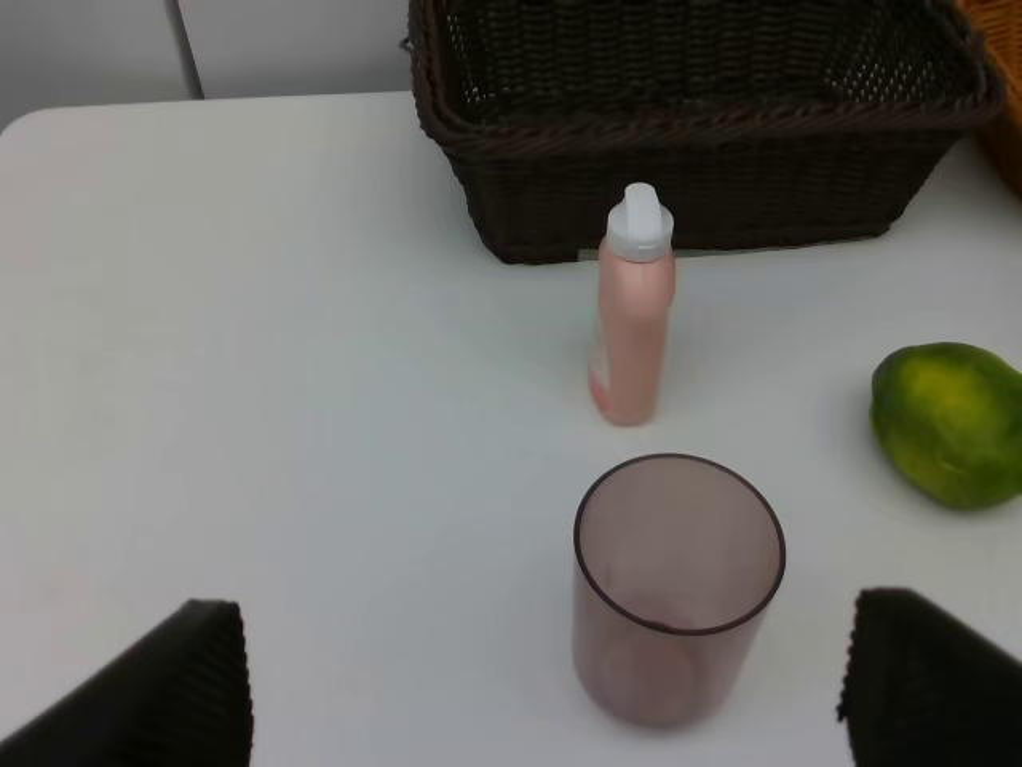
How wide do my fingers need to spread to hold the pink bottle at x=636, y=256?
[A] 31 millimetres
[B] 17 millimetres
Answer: A
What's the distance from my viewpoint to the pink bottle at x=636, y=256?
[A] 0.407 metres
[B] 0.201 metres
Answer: A
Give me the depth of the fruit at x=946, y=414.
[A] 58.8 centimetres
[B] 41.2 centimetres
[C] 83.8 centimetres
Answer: B
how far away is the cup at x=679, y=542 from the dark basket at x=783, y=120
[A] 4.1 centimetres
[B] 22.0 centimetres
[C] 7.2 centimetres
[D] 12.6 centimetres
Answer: B
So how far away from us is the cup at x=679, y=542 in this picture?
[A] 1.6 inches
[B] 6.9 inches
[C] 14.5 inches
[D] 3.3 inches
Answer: C
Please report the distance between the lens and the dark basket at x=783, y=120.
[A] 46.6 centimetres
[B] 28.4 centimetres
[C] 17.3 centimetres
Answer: A
